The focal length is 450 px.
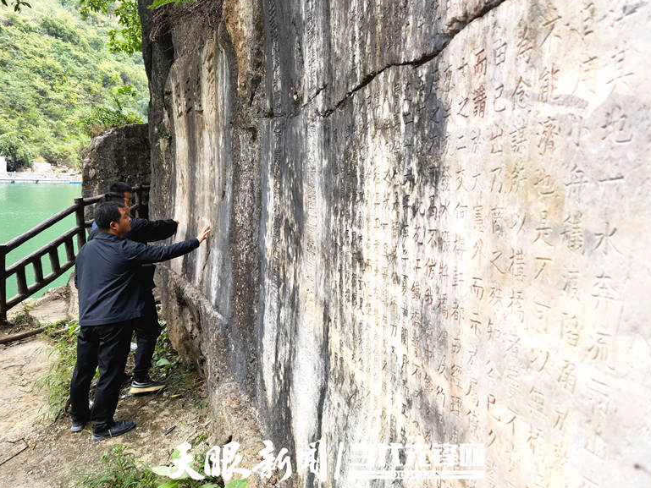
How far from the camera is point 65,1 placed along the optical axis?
204ft

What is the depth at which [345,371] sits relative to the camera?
5.38 ft

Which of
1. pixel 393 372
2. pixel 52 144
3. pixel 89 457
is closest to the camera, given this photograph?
pixel 393 372

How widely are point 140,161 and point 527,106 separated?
6.42 metres

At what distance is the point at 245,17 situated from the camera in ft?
8.18

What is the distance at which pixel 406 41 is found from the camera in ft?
3.80

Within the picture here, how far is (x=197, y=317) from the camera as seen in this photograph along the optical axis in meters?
3.86

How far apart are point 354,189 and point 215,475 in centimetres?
213

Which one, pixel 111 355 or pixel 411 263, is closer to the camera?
pixel 411 263

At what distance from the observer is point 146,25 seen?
528cm

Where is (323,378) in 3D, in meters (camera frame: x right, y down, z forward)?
(-0.01, 0.55, 1.85)

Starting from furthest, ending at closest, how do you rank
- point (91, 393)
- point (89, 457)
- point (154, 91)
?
point (154, 91) > point (91, 393) > point (89, 457)

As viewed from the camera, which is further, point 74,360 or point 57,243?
point 57,243

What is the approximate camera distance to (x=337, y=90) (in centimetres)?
160

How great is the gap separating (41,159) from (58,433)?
35609mm

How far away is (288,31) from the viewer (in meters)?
2.09

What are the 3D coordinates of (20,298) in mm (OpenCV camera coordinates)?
(-3989, 720, 5867)

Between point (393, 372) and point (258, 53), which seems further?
point (258, 53)

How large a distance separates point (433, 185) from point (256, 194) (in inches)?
69.0

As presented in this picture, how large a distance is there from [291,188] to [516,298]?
4.72 feet

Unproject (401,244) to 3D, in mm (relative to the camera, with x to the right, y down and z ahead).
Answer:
(209, 2, 1243)

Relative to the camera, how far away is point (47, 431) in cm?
351

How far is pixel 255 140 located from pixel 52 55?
166ft
